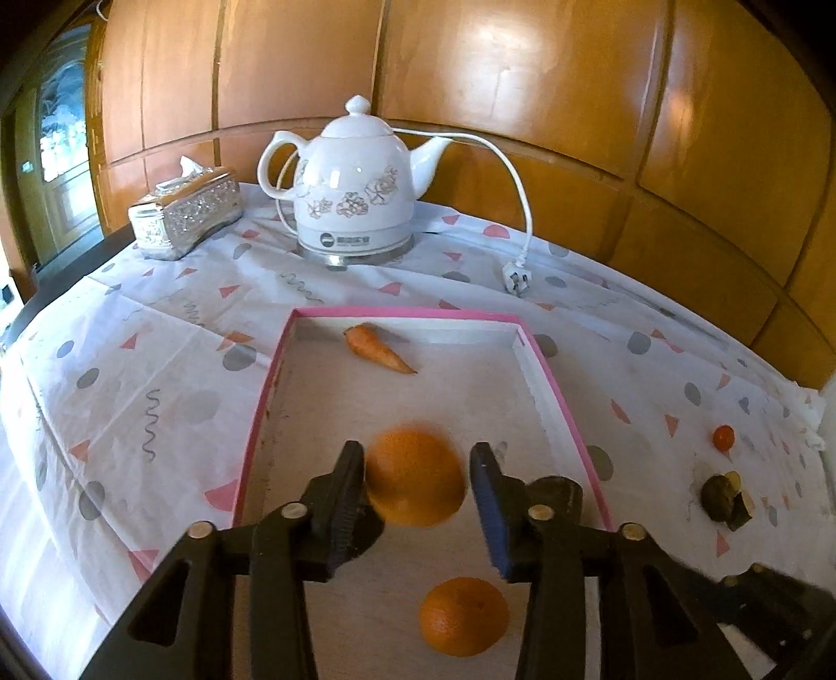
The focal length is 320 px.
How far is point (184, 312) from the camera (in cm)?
26.9
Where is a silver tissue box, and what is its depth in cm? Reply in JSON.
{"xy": [186, 212], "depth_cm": 33.5}
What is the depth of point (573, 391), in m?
0.244
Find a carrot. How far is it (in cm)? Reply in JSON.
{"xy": [379, 350], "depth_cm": 23.2}
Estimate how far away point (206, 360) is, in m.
0.227
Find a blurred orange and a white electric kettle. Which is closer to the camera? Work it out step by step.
Blurred orange: at (416, 476), depth ≈ 9.3 cm
White electric kettle: at (353, 202), depth ≈ 30.0 cm
Compare the depths: 9.3 < 30.0
Answer: blurred orange
